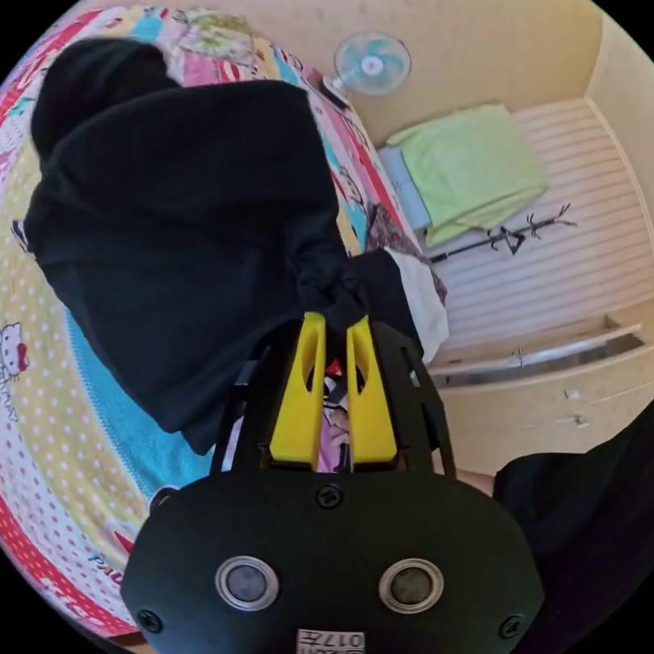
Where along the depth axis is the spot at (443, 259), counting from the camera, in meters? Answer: Around 2.006 meters.
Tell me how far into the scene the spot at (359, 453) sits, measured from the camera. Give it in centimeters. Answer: Roughly 6.3 centimeters from the viewpoint.
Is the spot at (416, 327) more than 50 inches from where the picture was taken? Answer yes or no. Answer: no
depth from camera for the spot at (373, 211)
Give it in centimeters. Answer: I'd estimate 71.9 centimeters.
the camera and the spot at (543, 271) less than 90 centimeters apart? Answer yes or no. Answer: no
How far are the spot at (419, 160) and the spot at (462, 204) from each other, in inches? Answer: Straight line: 19.5 inches.
